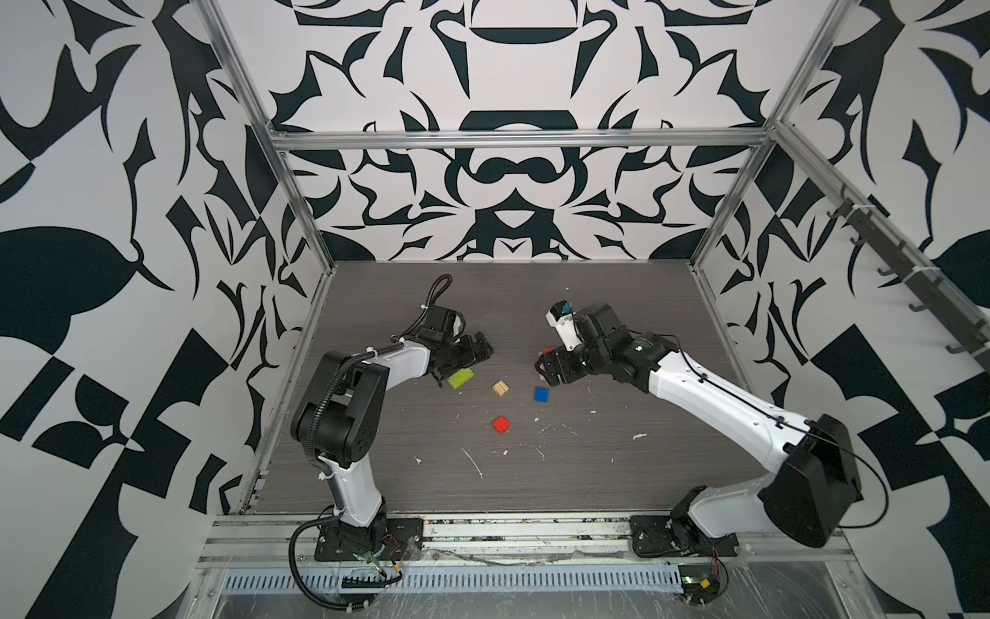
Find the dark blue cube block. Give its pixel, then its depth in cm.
(543, 394), 94.9 cm
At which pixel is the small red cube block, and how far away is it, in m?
(501, 424), 0.896 m
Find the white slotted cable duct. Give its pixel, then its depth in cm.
(574, 577), 71.6 cm
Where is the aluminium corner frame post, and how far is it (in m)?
(314, 230), 1.167 m
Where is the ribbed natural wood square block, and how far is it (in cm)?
(500, 387), 94.9 cm
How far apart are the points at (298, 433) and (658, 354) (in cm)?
50.1
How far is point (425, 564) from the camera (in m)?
0.73
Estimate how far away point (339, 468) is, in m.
0.52
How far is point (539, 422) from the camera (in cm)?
90.8
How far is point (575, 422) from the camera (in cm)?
91.2
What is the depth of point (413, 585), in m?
0.71
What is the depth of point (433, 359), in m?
0.73
